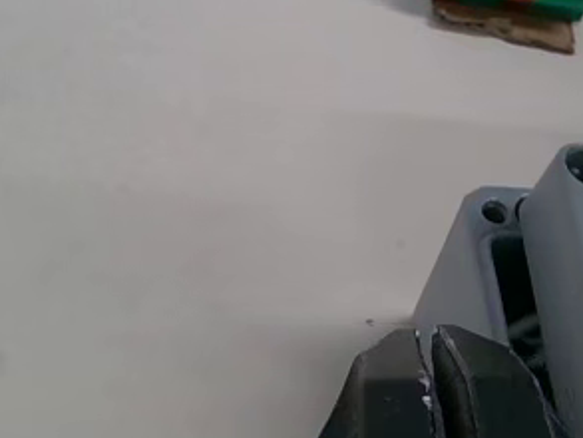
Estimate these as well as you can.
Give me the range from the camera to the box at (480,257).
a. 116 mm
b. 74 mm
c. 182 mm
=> a
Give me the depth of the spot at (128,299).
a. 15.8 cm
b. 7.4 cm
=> a
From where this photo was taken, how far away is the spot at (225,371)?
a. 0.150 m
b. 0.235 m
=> a
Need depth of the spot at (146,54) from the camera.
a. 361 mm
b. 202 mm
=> b
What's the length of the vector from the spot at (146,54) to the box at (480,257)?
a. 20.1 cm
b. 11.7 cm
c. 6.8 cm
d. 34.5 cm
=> b
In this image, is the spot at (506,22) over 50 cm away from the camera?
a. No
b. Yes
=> a
